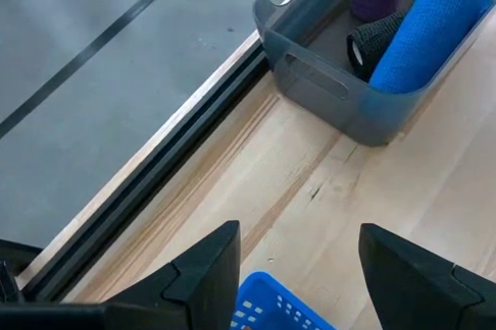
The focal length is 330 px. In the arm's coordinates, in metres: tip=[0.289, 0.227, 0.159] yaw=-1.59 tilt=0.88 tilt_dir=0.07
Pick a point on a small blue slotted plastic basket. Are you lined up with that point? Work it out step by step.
Small blue slotted plastic basket: at (273, 313)
Going straight down, the gripper lands at: (305, 297)
Error right in the picture ≈ -0.023 m
Error up in the picture ≈ -0.001 m
Picture right, in the arm's axes = (cos(yaw), sin(yaw)) = (cos(-1.59), sin(-1.59)) = (-0.019, -1.000)
Picture up, in the arm's axes = (-sin(yaw), cos(yaw)) = (1.000, -0.019)
Move = error right × picture right + error up × picture up = -0.023 × (-0.019, -1.000) + (-0.001) × (1.000, -0.019) = (-0.001, 0.023) m
Goal = tip + move = (0.289, 0.227) + (-0.001, 0.023) = (0.288, 0.250) m
Length of the move = √((-0.001)² + 0.023²) = 0.023 m
Lined up (within 0.02 m)? 0.023 ≥ 0.02, so no
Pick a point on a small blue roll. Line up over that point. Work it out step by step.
Small blue roll: at (441, 19)
Going straight down, the gripper lands at: (305, 297)
Error right in the picture ≈ 0.106 m
Error up in the picture ≈ 0.178 m
Picture right, in the arm's axes = (cos(yaw), sin(yaw)) = (cos(-1.59), sin(-1.59)) = (-0.019, -1.000)
Picture up, in the arm's axes = (-sin(yaw), cos(yaw)) = (1.000, -0.019)
Move = error right × picture right + error up × picture up = 0.106 × (-0.019, -1.000) + 0.178 × (1.000, -0.019) = (0.176, -0.109) m
Goal = tip + move = (0.289, 0.227) + (0.176, -0.109) = (0.465, 0.118) m
Length of the move = √(0.176² + (-0.109)²) = 0.207 m
Already lined up (within 0.02 m)? 0.207 ≥ 0.02, so no
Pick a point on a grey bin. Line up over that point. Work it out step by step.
Grey bin: at (304, 25)
Going straight down, the gripper lands at: (305, 297)
Error right in the picture ≈ 0.012 m
Error up in the picture ≈ 0.253 m
Picture right, in the arm's axes = (cos(yaw), sin(yaw)) = (cos(-1.59), sin(-1.59)) = (-0.019, -1.000)
Picture up, in the arm's axes = (-sin(yaw), cos(yaw)) = (1.000, -0.019)
Move = error right × picture right + error up × picture up = 0.012 × (-0.019, -1.000) + 0.253 × (1.000, -0.019) = (0.253, -0.017) m
Goal = tip + move = (0.289, 0.227) + (0.253, -0.017) = (0.542, 0.210) m
Length of the move = √(0.253² + (-0.017)²) = 0.254 m
Already lined up (within 0.02 m)? 0.254 ≥ 0.02, so no
